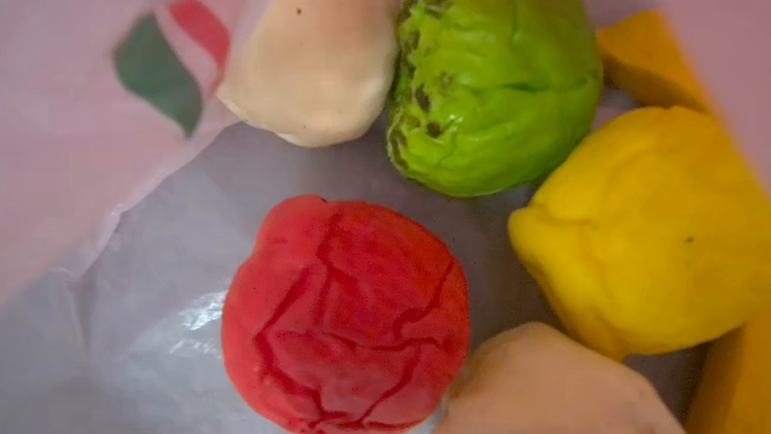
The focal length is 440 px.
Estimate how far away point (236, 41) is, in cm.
14.3
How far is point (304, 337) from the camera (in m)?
0.119
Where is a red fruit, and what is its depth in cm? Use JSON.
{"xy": [348, 330], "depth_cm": 11.9}
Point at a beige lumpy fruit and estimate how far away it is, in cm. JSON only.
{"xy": [309, 75], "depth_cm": 14.2}
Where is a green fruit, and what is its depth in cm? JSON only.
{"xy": [500, 64], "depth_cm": 12.8}
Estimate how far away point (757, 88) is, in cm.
17.4
